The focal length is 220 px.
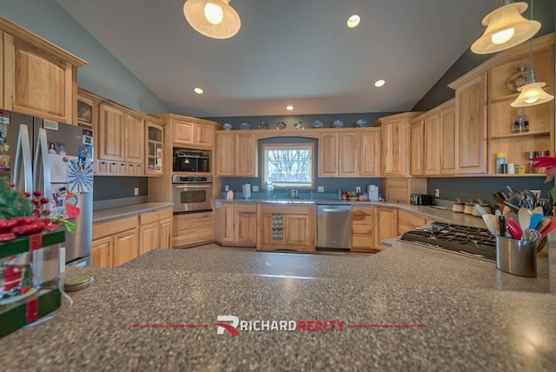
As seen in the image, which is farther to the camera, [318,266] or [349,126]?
[349,126]

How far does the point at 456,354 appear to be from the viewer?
36cm

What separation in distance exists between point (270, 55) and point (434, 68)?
2.50 metres

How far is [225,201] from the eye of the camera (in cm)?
408

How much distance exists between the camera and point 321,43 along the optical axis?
2.97 m

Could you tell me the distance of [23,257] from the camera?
461mm

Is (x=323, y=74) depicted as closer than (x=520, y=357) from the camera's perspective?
No

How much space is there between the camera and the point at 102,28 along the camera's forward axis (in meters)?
2.80

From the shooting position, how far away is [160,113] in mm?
4215

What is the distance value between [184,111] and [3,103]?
325cm

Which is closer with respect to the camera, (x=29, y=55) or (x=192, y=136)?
(x=29, y=55)

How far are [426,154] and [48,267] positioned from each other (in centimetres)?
393

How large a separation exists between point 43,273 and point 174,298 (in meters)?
0.28

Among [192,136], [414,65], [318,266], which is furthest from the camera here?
[192,136]

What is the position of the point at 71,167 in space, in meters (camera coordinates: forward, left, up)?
(1.86, 1.76, 0.16)

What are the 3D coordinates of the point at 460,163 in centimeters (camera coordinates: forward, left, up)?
(249, -208, 25)

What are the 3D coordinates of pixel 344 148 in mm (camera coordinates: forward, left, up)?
(4152, -1265, 705)

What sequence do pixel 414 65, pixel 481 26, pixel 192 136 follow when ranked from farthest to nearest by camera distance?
pixel 192 136
pixel 414 65
pixel 481 26

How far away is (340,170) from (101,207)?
151 inches

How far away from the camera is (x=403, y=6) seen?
2.49m

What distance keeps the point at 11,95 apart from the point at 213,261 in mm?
1949

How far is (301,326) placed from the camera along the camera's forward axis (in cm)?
43

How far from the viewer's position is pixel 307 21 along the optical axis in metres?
2.68
